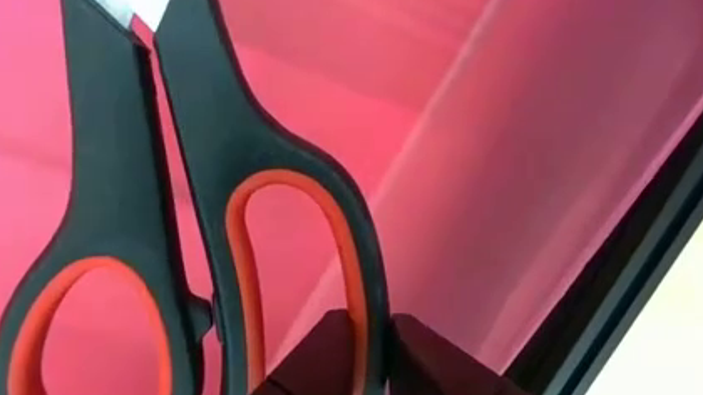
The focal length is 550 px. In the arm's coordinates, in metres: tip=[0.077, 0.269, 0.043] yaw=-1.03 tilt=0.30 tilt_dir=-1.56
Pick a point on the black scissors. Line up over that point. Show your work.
Black scissors: at (243, 154)
Where the gripper would land: (304, 209)
Gap right in the picture ≈ -0.023 m
Gap up in the picture ≈ 0.039 m
Picture right, in the arm's axes = (cos(yaw), sin(yaw)) = (cos(-1.03), sin(-1.03)) = (0.515, -0.857)
Picture up, in the arm's axes = (-sin(yaw), cos(yaw)) = (0.857, 0.515)
Move = gap right × picture right + gap up × picture up = -0.023 × (0.515, -0.857) + 0.039 × (0.857, 0.515) = (0.022, 0.040) m
Goal = tip + move = (0.077, 0.269) + (0.022, 0.040) = (0.099, 0.309) m
Length of the move = √(0.022² + 0.040²) = 0.046 m
Lined up before moving (within 0.02 m)? 0.046 ≥ 0.02, so no
